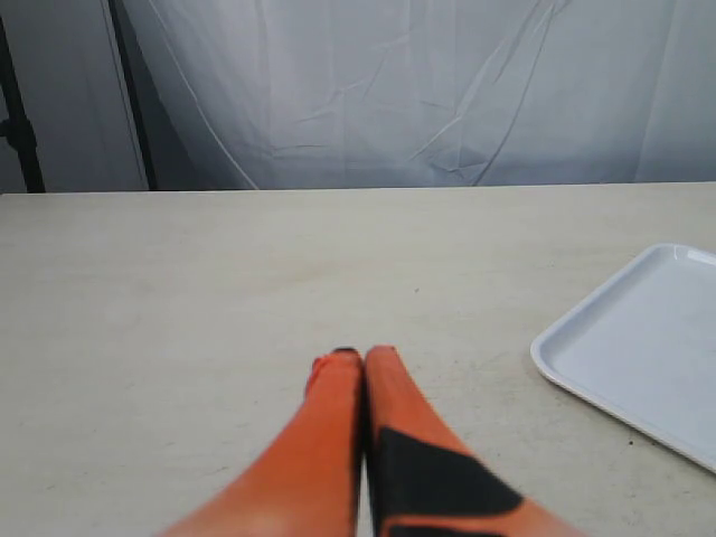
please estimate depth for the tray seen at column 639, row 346 About 43.8 centimeters.
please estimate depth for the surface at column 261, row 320 About 46.9 centimeters.
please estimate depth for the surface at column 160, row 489 About 32.7 centimeters.
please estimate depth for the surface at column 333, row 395 About 9.3 centimeters.
